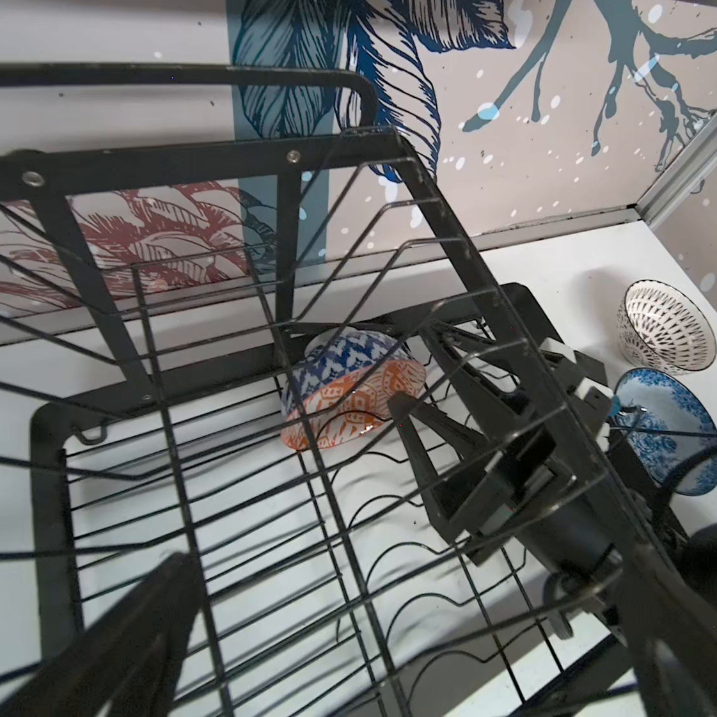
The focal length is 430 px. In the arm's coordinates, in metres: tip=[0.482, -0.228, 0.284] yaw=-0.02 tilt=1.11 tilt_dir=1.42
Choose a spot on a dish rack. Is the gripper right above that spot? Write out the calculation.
Dish rack: pixel (341, 641)
Where the gripper would land: (302, 633)
Error right in the picture ≈ 0.027 m
Error up in the picture ≈ -0.004 m
Picture right, in the arm's axes = (cos(yaw), sin(yaw)) = (cos(-0.02), sin(-0.02)) = (1.000, -0.020)
Picture up, in the arm's axes = (-sin(yaw), cos(yaw)) = (0.020, 1.000)
Move = error right * picture right + error up * picture up = 0.027 * (1.000, -0.020) + (-0.004) * (0.020, 1.000) = (0.027, -0.005) m
Goal = tip + move = (0.482, -0.228) + (0.027, -0.005) = (0.509, -0.233) m
Distance to move = sqrt(0.027^2 + (-0.005)^2) = 0.027 m
Lined up (within 0.02 m)? 0.027 >= 0.02, so no
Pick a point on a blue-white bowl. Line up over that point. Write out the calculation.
Blue-white bowl: pixel (648, 390)
Where the gripper would land: (302, 633)
Error right in the picture ≈ 0.331 m
Error up in the picture ≈ 0.200 m
Picture right, in the arm's axes = (cos(yaw), sin(yaw)) = (cos(-0.02), sin(-0.02)) = (1.000, -0.020)
Picture up, in the arm's axes = (-sin(yaw), cos(yaw)) = (0.020, 1.000)
Move = error right * picture right + error up * picture up = 0.331 * (1.000, -0.020) + 0.200 * (0.020, 1.000) = (0.335, 0.193) m
Goal = tip + move = (0.482, -0.228) + (0.335, 0.193) = (0.817, -0.035) m
Distance to move = sqrt(0.335^2 + 0.193^2) = 0.387 m
Lined up before moving (within 0.02 m)? 0.387 >= 0.02, so no
